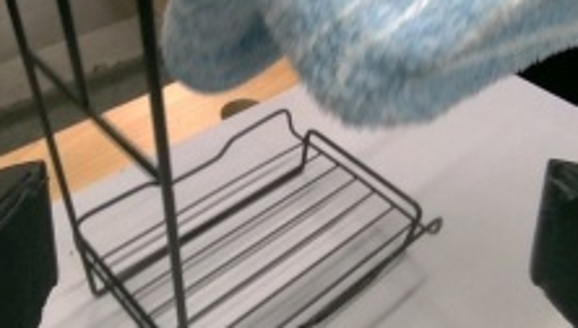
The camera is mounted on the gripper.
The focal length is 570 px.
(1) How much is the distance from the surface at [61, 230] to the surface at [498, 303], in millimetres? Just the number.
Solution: 312
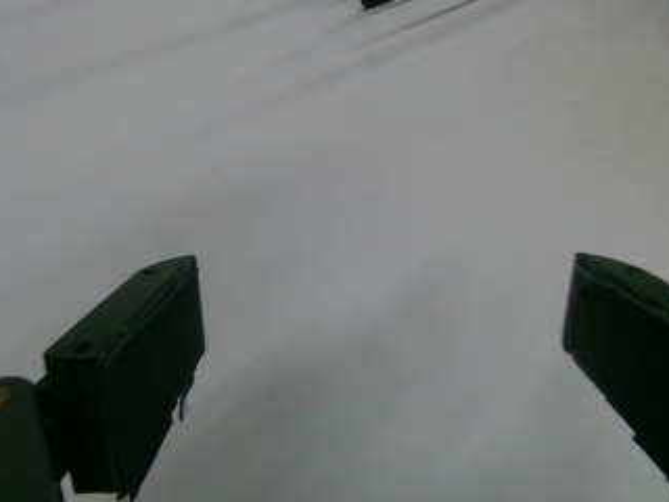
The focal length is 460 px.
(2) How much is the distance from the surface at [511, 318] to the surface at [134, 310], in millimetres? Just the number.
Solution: 116
